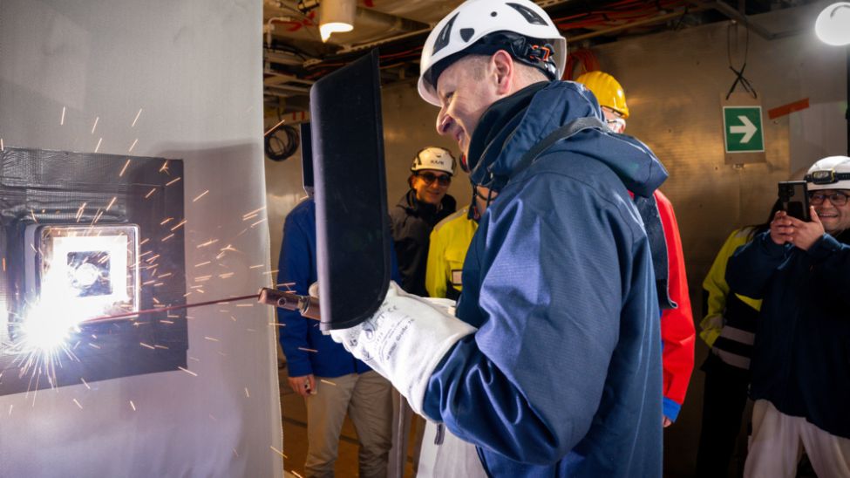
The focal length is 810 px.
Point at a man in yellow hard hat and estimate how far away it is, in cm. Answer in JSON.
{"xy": [675, 260], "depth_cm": 221.2}
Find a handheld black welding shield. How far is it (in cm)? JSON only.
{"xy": [350, 194], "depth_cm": 120.3}
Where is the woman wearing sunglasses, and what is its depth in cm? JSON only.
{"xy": [421, 215], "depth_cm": 354.8}
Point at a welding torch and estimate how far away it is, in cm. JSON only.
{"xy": [262, 297], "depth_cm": 134.4}
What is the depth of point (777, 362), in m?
2.779
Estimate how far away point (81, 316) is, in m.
1.375
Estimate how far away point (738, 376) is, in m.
3.124
